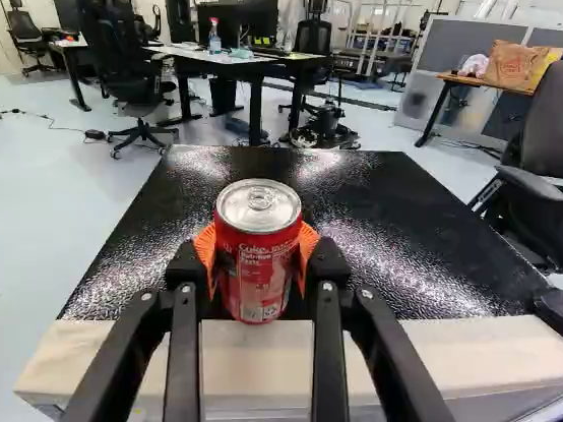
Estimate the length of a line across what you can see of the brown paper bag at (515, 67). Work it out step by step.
Real span ≈ 31.7 cm
Opposite edges: (512, 87), (519, 45)
Span in pixels = √((519 − 512)² + (87 − 45)²) = 43 px
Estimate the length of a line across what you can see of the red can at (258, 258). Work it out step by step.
Real span ≈ 11.0 cm
Opposite edges: (258, 179), (258, 322)
Span in pixels = 322 − 179 = 143 px
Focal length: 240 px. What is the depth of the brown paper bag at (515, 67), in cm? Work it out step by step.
Depth = focal length × real span / span in pixels = 240 × 31.7 / 43 = 176.9 cm
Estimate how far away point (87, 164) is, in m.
1.949
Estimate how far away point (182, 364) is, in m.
0.091
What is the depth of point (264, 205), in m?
0.164
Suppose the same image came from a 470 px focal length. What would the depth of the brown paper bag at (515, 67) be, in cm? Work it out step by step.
Depth = focal length × real span / span in pixels = 470 × 31.7 / 43 = 346.5 cm
